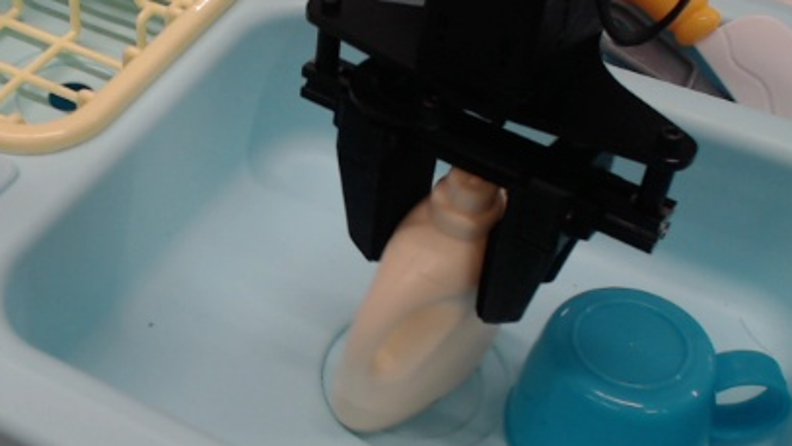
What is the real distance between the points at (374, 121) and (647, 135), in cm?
6.5
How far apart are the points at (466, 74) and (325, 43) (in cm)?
4.7
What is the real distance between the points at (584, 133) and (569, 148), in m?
0.01
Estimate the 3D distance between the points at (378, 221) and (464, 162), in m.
0.03
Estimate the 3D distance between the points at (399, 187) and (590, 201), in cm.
5.9
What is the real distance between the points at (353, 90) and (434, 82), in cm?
2.6
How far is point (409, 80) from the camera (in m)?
0.30
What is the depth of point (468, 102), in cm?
27.2
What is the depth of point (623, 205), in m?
0.27
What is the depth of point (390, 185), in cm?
31.4
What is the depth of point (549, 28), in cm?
25.8
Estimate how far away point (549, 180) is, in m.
0.27
